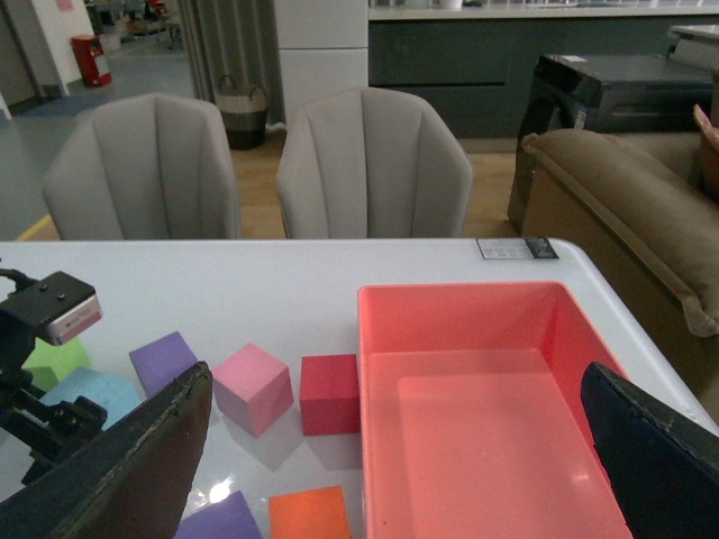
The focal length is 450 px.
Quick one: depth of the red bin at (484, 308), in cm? I'd say 55.3 centimeters.
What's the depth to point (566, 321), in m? I'd estimate 0.525 meters.
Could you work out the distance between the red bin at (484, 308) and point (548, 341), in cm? Around 9.9 centimeters.
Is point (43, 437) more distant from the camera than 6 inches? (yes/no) yes
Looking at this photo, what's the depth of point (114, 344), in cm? It's 60.5 centimeters away.
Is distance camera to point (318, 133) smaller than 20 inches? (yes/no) no
